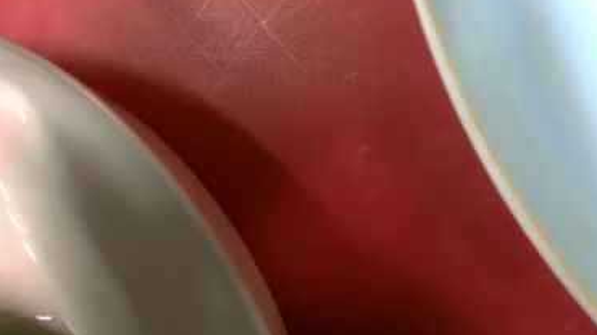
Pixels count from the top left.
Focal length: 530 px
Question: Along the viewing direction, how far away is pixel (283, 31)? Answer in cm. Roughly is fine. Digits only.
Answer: 10

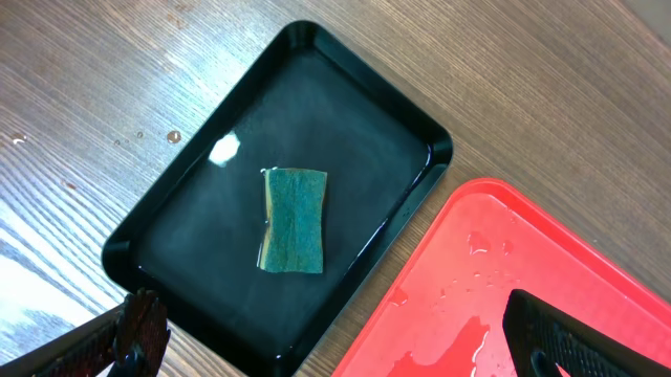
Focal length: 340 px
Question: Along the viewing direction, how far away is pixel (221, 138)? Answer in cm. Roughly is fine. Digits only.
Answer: 32

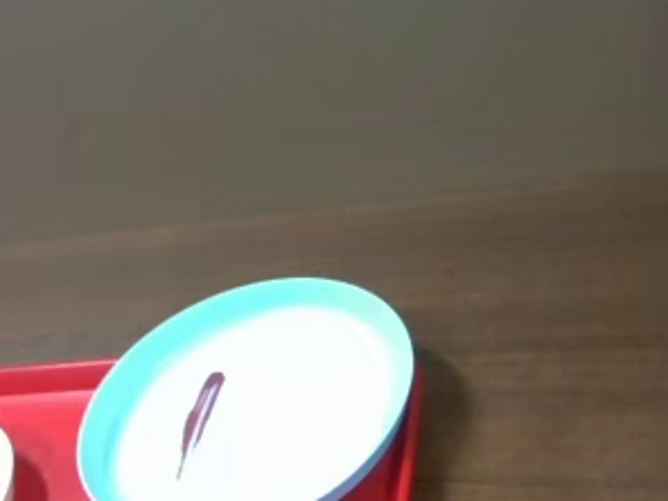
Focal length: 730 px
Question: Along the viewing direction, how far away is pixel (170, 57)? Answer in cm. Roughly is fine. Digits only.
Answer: 62

